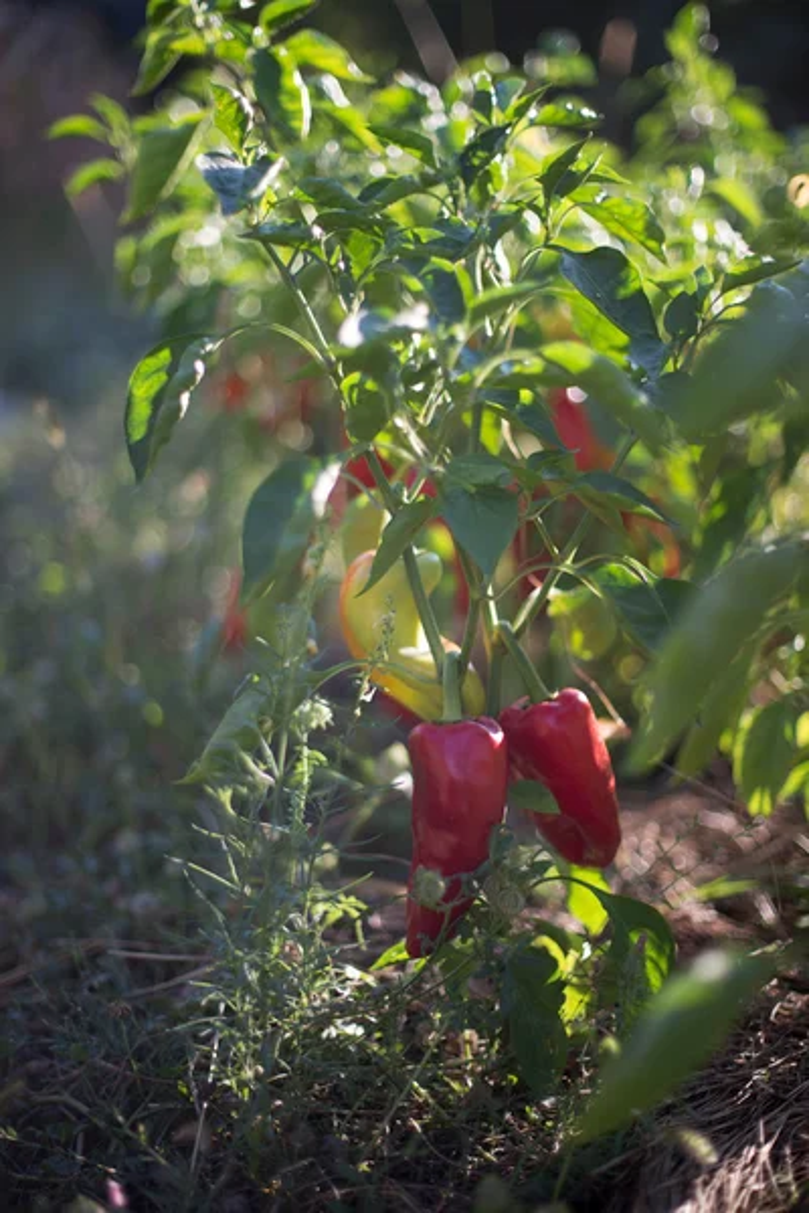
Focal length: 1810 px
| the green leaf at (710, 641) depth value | 70.5cm |
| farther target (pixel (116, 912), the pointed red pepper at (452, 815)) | pixel (116, 912) |
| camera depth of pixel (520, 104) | 89.5cm |
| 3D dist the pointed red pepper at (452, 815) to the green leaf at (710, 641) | 21.3cm |
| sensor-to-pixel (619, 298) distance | 84.5cm |
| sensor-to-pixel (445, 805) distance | 87.2cm |
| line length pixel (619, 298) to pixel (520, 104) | 12.4cm |
